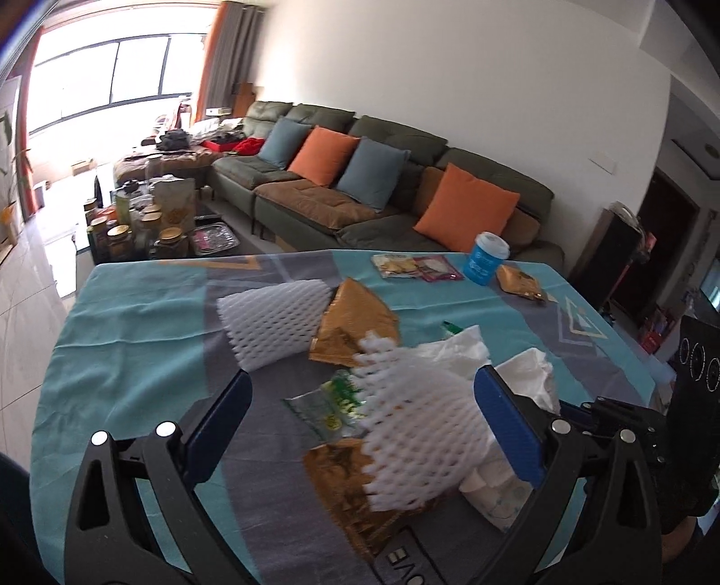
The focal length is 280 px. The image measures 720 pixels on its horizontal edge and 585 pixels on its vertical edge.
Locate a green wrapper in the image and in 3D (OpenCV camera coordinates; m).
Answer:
[333,405], at (-0.020, 0.080, 0.182)

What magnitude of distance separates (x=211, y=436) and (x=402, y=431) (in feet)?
0.322

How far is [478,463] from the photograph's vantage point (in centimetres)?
13.1

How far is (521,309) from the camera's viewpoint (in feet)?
1.326

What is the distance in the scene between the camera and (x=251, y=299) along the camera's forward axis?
0.782 feet

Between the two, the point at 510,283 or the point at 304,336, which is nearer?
the point at 304,336

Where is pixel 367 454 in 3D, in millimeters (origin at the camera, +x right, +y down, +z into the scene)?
(3, 84, 126)

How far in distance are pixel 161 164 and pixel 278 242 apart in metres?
0.939

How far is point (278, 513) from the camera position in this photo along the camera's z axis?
12.8 cm

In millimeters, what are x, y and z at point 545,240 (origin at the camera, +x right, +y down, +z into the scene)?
(1133, -321, 1428)

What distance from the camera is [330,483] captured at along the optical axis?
119mm

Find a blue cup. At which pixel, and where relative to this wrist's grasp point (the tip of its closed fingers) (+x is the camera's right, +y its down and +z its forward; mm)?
(486, 266), offset (201, -76, 285)

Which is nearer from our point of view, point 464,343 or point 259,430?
point 259,430

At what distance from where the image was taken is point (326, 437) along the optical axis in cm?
16.8

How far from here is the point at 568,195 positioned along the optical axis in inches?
49.06

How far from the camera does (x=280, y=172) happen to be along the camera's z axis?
174.9 centimetres

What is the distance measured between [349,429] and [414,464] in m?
0.062

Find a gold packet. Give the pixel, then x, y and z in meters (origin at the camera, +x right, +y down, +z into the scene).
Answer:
[522, 281], at (0.305, -0.019, 0.465)

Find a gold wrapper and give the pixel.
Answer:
(351, 486)

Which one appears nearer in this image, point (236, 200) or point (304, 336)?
point (304, 336)

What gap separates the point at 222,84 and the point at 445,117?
2.839m
